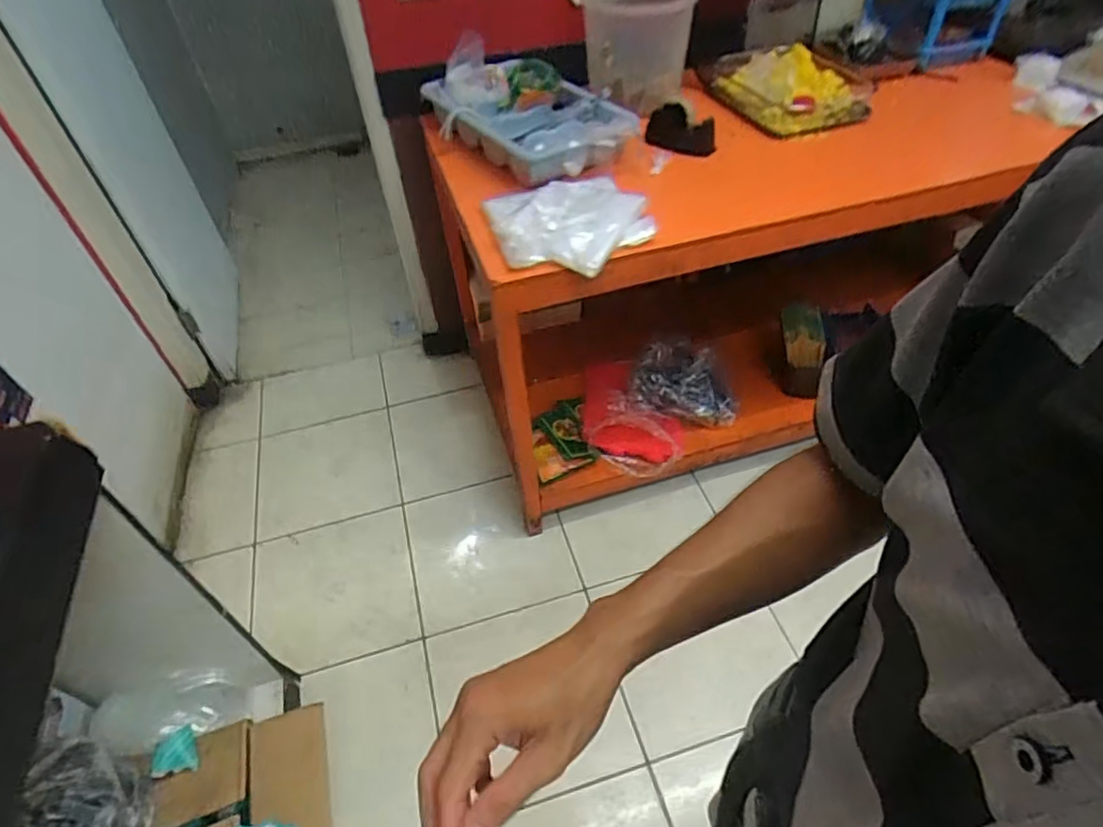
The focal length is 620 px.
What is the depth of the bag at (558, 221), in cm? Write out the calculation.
Edge pixels: (497, 243), (646, 200)
Actual span ≈ 28.8 cm
Span in the image = √((646 - 497)² + (243 - 200)²) = 155 px
Distance = focal length × actual span / span in the image = 620 × 28.8 / 155 = 115.2 cm
